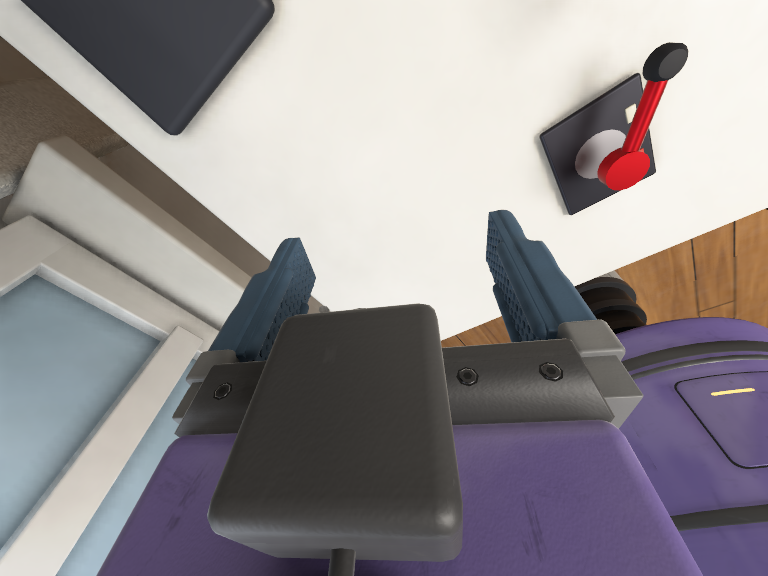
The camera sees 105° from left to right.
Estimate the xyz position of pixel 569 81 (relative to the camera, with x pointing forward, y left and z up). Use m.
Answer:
(0.248, -0.156, 0.174)

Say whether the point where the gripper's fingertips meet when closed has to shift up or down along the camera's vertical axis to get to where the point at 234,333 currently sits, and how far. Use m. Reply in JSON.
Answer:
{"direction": "down", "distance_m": 0.038}

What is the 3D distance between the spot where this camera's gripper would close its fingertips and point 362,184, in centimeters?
18.1

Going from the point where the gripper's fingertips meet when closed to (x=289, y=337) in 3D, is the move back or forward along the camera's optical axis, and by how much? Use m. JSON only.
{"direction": "back", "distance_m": 0.102}

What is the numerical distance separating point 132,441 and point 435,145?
71.6 centimetres

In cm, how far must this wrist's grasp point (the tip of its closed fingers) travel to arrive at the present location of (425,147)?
17.7

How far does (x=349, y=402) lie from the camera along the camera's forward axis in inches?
1.70

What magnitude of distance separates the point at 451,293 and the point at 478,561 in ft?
1.23

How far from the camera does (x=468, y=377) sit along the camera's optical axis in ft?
0.22

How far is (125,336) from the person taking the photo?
65.1cm

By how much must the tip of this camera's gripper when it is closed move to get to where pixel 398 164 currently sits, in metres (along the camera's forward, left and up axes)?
(0.141, -0.009, 0.103)

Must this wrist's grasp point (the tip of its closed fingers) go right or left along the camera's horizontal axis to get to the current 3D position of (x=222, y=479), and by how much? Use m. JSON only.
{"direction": "left", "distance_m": 0.026}

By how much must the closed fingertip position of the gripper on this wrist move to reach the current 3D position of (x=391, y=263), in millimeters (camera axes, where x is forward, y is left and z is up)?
(222, -4, 10)

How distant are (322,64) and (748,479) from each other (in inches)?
20.87

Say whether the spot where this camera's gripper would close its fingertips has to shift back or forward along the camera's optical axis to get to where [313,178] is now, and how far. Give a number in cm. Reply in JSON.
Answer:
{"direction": "forward", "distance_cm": 15.4}

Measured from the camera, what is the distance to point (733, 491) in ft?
0.89

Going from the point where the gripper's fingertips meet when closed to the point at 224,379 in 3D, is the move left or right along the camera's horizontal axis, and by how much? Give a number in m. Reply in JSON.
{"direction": "left", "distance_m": 0.048}

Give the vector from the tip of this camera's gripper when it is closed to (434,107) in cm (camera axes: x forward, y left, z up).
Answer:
(10.7, -4.0, 14.0)

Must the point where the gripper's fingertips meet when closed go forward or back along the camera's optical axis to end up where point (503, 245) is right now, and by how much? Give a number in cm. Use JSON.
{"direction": "back", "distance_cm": 3.8}

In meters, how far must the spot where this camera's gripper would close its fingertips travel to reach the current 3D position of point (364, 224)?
0.20
